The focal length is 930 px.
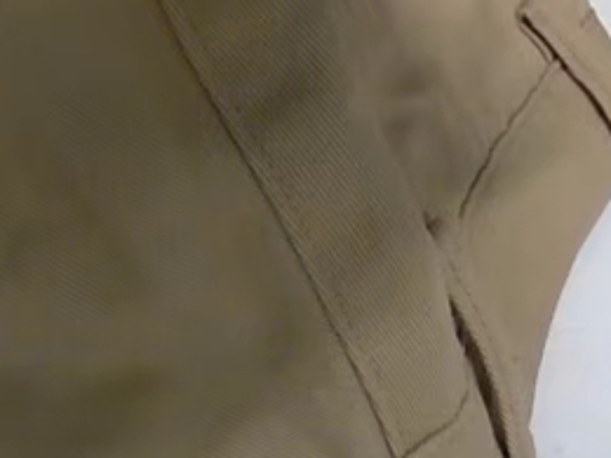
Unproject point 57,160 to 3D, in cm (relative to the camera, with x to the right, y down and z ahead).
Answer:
(-3.4, -1.0, 13.0)

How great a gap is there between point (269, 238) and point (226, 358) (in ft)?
0.058

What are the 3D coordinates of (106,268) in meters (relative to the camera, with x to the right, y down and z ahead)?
(-0.027, 0.005, 0.128)

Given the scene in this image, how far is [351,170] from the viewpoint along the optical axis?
0.463ft

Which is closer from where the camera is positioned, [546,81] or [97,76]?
[97,76]

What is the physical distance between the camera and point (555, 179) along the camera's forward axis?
0.755ft

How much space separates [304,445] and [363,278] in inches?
0.98

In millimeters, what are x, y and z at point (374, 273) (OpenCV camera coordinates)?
(10, 6, 140)

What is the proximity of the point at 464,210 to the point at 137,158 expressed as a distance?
0.091 meters

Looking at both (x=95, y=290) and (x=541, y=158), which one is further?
(x=541, y=158)

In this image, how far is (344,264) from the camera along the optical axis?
0.138m

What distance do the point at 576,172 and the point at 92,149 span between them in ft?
0.478

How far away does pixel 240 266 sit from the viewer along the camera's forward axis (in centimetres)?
13.3

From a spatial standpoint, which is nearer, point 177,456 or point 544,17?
point 177,456

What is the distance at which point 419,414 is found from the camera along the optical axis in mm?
144

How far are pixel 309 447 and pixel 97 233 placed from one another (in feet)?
0.139

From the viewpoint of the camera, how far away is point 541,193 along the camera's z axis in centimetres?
22.5

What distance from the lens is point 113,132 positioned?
133 mm

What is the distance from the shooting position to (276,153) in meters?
0.138

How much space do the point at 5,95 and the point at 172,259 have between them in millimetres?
33

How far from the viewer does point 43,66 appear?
13.3 cm
